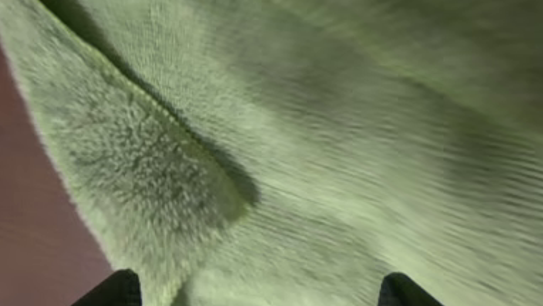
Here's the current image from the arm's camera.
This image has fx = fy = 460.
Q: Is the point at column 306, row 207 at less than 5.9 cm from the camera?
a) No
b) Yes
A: a
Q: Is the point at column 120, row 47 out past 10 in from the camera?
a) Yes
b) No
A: b
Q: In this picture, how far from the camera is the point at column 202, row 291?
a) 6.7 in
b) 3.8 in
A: a
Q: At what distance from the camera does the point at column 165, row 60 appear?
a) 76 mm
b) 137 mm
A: b
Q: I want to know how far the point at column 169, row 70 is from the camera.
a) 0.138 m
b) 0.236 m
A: a
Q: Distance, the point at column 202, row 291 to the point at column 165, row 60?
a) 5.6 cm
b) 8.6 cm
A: b
